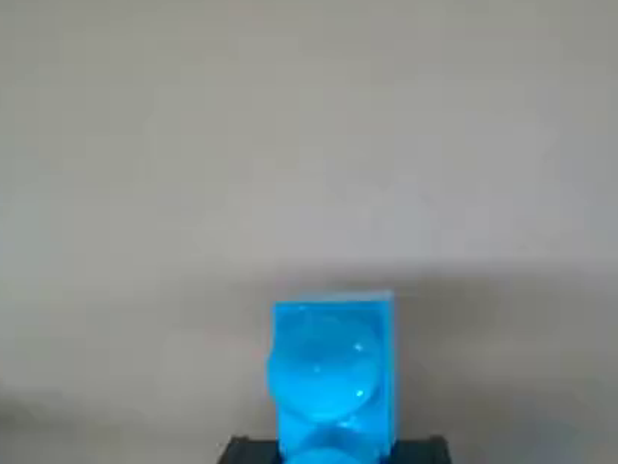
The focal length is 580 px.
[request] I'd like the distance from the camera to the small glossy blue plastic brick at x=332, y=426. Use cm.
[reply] 12.7 centimetres
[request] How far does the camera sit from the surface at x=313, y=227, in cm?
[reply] 29.1 centimetres
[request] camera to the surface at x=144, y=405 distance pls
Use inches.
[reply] 11.9 inches
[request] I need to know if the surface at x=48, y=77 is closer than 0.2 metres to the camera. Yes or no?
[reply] No
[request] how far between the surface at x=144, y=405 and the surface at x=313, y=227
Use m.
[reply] 0.128 metres
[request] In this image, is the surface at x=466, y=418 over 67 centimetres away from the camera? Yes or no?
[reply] No
